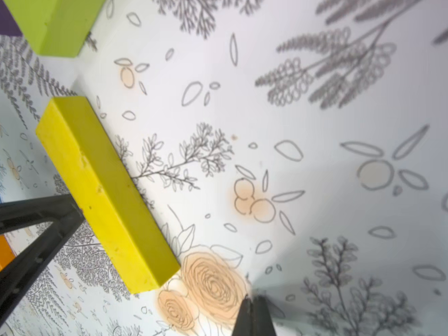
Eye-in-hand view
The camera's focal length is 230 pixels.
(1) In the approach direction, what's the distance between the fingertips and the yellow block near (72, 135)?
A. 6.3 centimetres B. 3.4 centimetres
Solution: B
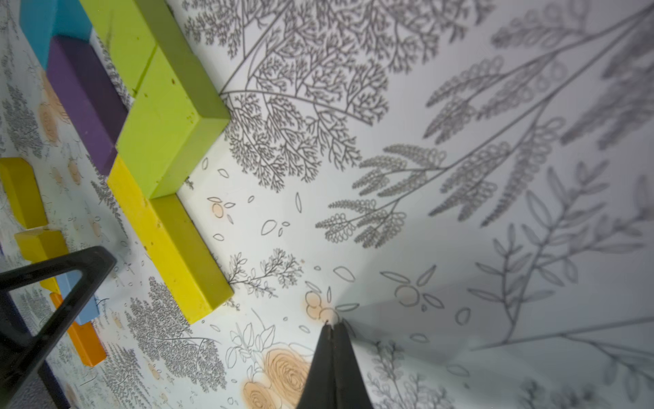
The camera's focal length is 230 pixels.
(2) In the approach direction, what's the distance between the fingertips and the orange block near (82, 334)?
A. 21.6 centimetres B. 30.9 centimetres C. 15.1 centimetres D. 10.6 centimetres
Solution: D
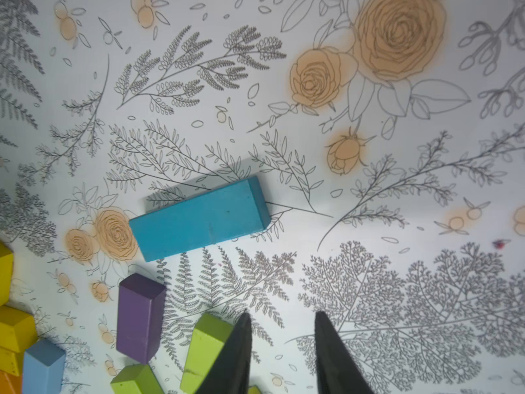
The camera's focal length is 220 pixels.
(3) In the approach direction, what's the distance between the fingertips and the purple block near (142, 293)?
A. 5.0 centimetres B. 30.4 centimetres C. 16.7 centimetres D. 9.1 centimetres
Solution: A
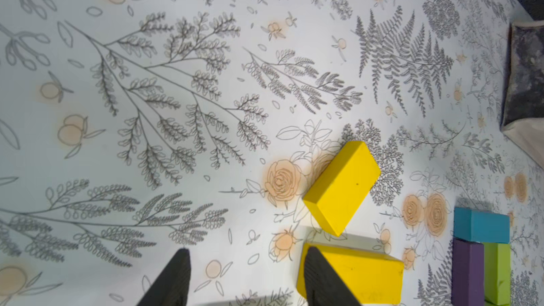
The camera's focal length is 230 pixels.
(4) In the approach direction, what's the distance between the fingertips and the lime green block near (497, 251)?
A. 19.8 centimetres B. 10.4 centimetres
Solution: B
